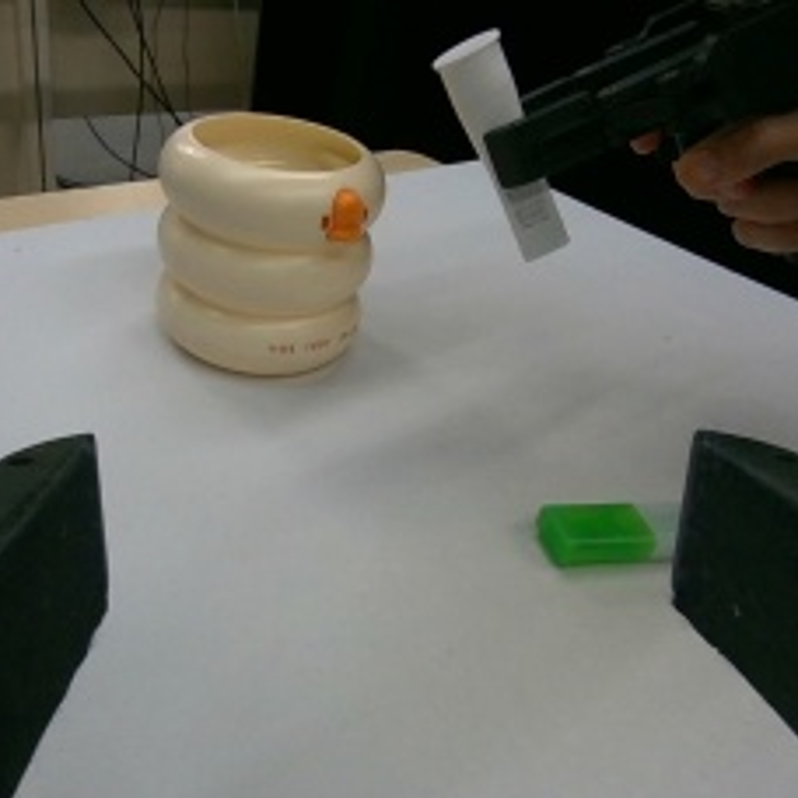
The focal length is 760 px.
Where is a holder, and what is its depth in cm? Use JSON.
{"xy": [267, 246], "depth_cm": 32.1}
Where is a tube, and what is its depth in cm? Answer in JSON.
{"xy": [481, 85], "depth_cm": 28.3}
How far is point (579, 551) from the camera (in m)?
0.286
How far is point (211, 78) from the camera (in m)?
1.794
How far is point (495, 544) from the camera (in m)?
0.299
